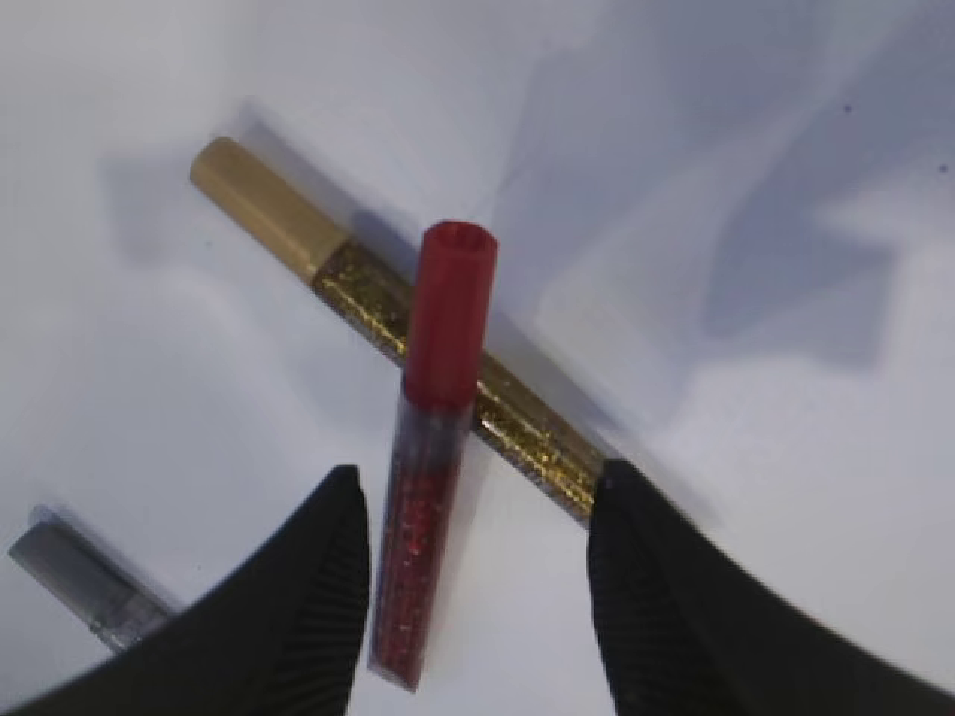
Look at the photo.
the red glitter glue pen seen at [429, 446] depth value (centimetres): 14
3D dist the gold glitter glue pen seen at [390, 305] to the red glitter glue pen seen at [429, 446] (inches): 1
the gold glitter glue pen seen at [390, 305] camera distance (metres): 0.15
